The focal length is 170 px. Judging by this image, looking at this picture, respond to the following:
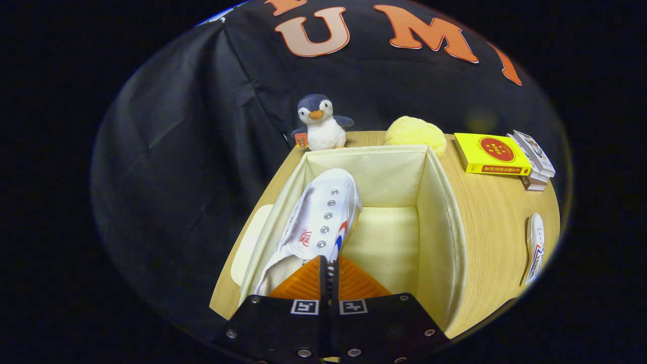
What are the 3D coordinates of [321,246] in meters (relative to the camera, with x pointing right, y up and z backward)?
(-0.007, -0.061, -0.144)

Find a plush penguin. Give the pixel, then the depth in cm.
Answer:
(320, 124), 43.3 cm

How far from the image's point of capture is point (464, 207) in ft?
0.924

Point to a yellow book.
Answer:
[491, 153]

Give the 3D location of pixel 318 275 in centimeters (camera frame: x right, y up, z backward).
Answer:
(-0.8, -7.0, -10.2)

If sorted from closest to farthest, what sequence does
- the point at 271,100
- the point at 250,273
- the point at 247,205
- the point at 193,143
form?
the point at 250,273 → the point at 193,143 → the point at 271,100 → the point at 247,205

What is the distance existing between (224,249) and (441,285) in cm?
86.2

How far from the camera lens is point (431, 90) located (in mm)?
430

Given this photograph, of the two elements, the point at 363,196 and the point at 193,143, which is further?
the point at 193,143

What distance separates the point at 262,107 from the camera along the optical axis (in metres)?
0.690

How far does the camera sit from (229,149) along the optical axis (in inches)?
26.72

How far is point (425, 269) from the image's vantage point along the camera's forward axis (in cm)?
17.7

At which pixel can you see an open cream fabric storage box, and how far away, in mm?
(438, 202), 157 mm

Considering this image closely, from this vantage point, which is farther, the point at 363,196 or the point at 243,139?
the point at 243,139

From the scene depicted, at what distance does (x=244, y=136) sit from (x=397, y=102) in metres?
0.714

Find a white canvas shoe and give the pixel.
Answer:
(319, 217)

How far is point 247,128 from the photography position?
2.273 ft

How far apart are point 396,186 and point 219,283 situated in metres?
0.436

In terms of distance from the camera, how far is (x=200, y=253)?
52.9cm

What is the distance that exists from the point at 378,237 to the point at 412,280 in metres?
0.111

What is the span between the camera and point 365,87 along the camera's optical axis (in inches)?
21.23

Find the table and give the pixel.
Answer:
[493, 217]

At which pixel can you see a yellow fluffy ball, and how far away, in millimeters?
(415, 134), 330 millimeters
